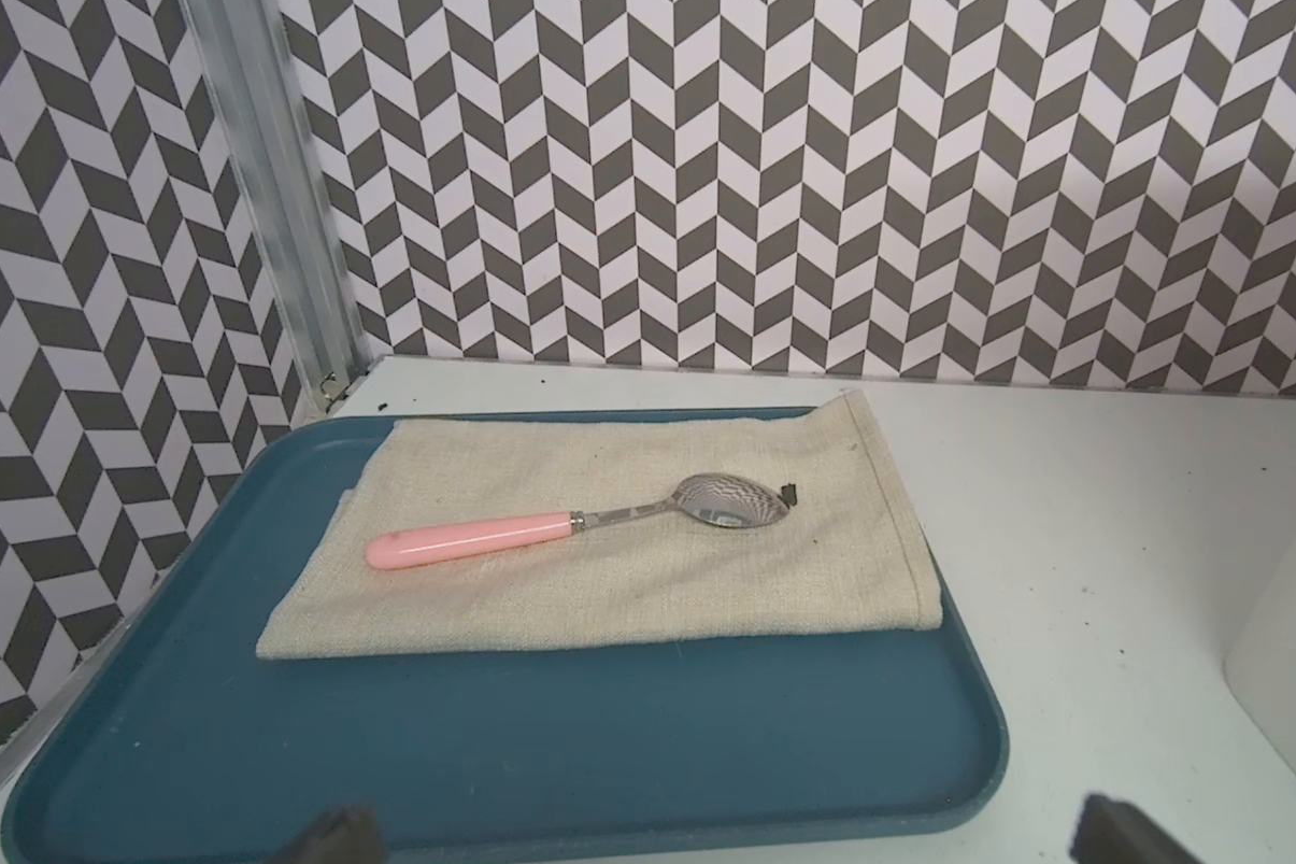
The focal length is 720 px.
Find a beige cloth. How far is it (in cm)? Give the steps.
Pixel: (673, 577)
Endpoints: (321, 542), (912, 509)
Apparent size = sqrt((912 - 321)^2 + (542 - 509)^2) = 592 px
Real size: about 26.5 cm
Distance from the camera = focal length * real size / apparent size = 720 * 26.5 / 592 = 32.2 cm
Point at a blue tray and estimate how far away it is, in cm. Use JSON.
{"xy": [516, 756], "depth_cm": 24.5}
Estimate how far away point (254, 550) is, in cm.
33.0
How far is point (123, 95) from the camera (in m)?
0.349
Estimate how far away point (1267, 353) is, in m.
0.493
